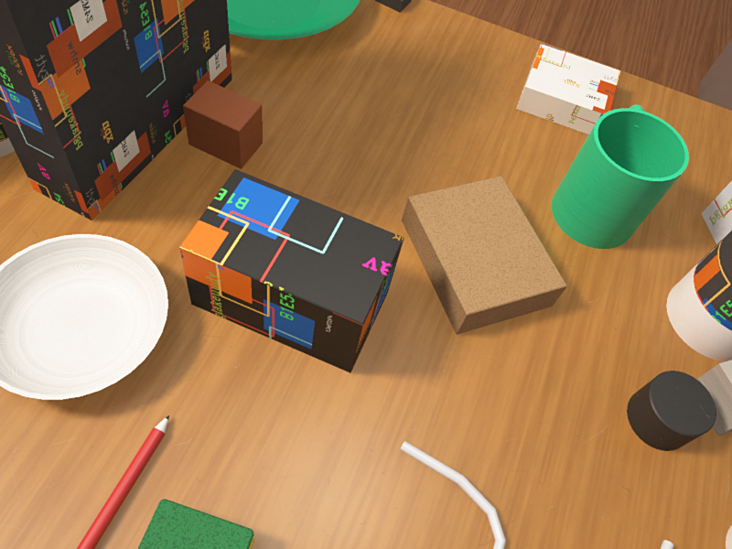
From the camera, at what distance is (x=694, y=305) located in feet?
1.607

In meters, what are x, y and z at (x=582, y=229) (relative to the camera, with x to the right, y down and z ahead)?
(0.179, -0.037, 0.537)

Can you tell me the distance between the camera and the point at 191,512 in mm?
375

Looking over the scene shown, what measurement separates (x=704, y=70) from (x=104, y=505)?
6.273 feet

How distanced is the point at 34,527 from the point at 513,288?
0.348 metres

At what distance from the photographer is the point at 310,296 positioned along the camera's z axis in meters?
0.403

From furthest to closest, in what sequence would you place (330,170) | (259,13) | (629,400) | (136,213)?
(259,13), (330,170), (136,213), (629,400)

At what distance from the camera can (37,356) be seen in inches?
17.12

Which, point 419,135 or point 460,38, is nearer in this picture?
point 419,135

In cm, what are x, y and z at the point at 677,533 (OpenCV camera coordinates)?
(20.6, 17.2, 42.9)

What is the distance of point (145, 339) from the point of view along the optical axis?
0.440 m

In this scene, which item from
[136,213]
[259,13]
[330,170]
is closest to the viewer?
[136,213]

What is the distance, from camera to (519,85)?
0.646 metres

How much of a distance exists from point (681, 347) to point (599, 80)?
26.8 centimetres

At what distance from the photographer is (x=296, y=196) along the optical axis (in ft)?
1.452

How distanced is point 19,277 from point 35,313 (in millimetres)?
27

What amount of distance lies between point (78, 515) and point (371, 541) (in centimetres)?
17.8

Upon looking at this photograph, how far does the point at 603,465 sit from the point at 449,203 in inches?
8.70

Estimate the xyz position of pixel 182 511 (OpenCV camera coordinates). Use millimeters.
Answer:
(-106, 137, 375)

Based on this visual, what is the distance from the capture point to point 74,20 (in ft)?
1.273

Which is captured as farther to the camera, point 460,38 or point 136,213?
point 460,38

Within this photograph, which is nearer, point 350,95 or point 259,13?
point 350,95

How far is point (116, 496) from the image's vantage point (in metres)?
0.391
